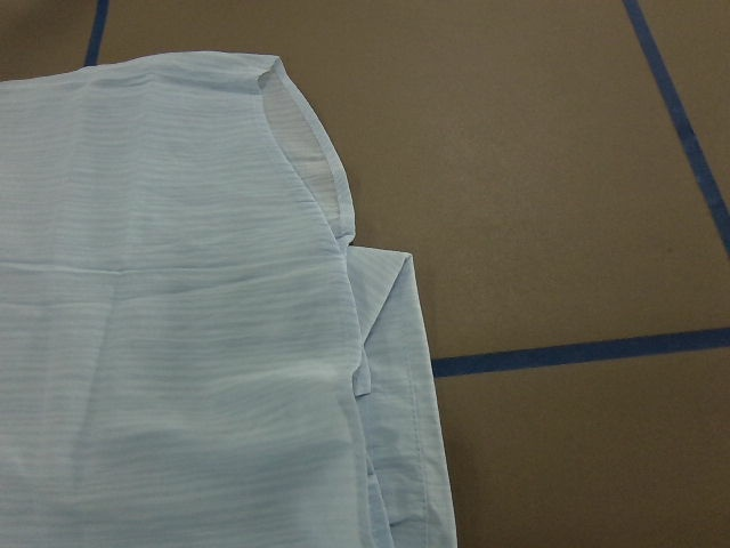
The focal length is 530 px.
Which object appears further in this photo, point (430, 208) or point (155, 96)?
point (155, 96)

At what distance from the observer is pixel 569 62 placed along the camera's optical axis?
355mm

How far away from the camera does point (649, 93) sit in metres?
0.337

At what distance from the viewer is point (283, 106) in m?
0.364

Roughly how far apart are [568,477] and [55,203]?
345mm

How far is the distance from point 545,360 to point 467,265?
2.62 inches

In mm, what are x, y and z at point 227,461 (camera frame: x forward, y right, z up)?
(261, -69, -94)

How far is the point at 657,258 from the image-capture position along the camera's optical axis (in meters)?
0.289

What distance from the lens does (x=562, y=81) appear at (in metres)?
0.349

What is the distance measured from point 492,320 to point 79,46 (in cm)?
37.8

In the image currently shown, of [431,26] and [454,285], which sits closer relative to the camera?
[454,285]

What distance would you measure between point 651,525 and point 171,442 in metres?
0.230

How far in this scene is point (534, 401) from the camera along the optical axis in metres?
0.263

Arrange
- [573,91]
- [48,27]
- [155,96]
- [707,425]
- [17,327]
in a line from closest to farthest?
[707,425], [17,327], [573,91], [155,96], [48,27]

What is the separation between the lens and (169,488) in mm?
258

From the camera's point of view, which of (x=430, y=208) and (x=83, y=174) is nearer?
(x=430, y=208)

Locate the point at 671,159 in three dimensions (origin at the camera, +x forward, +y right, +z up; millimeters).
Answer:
(315, 182, 68)

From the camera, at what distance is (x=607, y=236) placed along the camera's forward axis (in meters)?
0.298

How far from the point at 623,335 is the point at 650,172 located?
0.106m

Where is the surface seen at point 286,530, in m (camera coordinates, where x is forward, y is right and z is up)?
(0.247, -0.037, -0.121)

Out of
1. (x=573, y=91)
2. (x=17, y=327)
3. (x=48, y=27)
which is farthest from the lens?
(x=48, y=27)

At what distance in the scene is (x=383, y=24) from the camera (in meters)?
0.388

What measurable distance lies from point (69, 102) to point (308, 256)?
23.1 centimetres
